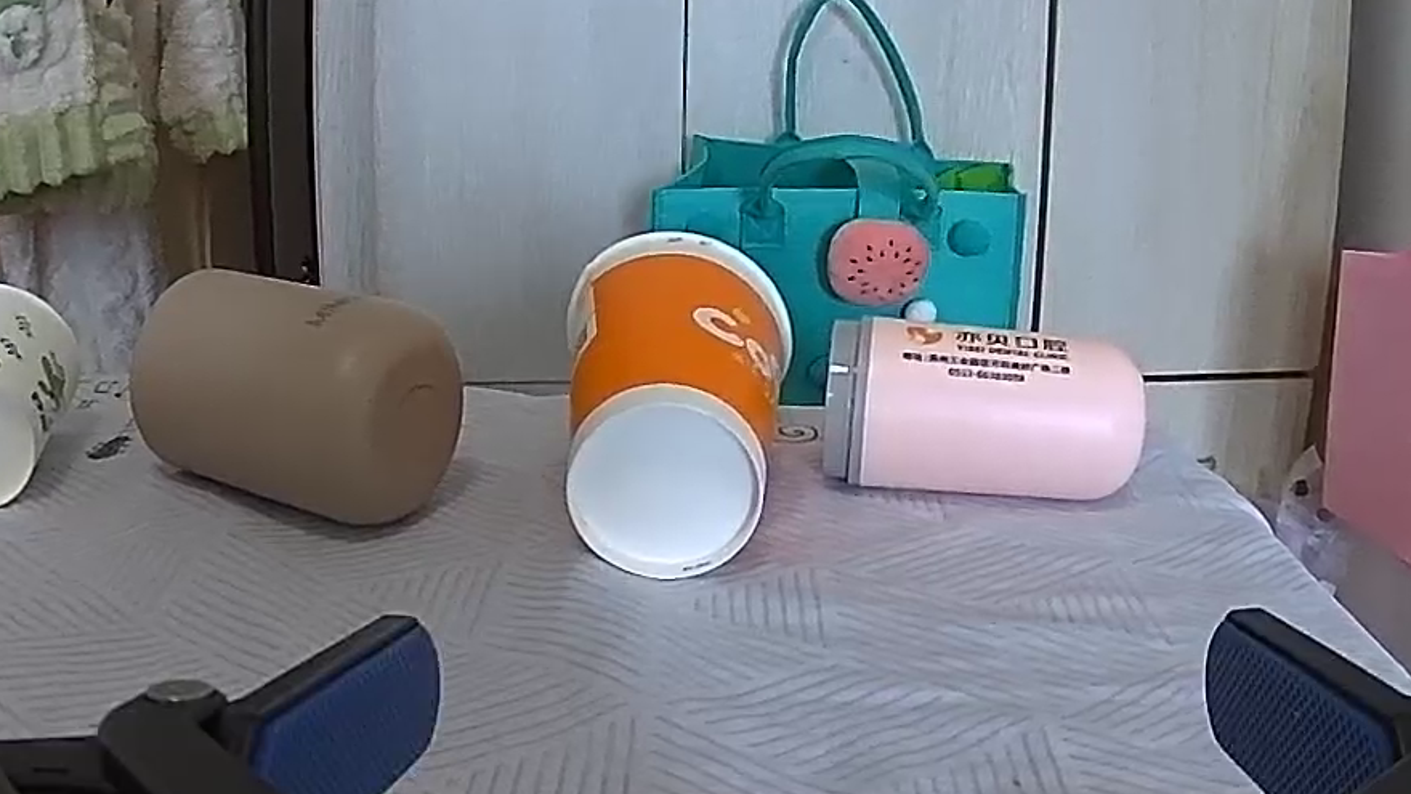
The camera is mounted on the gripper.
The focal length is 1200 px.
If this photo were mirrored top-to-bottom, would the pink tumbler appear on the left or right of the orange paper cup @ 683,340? right
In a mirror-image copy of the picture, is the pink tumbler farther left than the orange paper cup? yes
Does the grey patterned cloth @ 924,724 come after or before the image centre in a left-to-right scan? after
